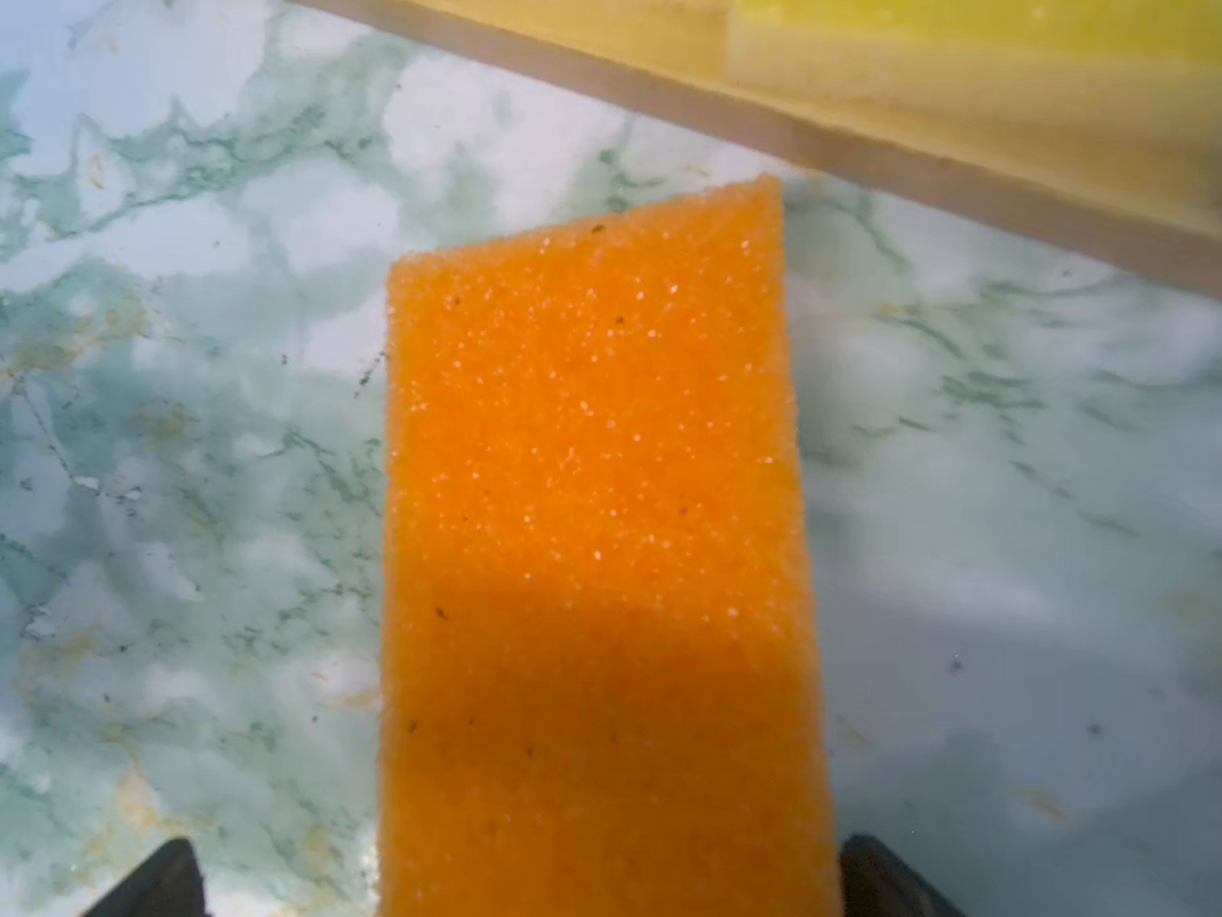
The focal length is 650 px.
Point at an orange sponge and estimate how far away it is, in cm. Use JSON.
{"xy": [601, 591], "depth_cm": 9.7}
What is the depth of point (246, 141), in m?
0.169
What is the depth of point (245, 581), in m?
0.148
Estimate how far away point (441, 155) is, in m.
0.146
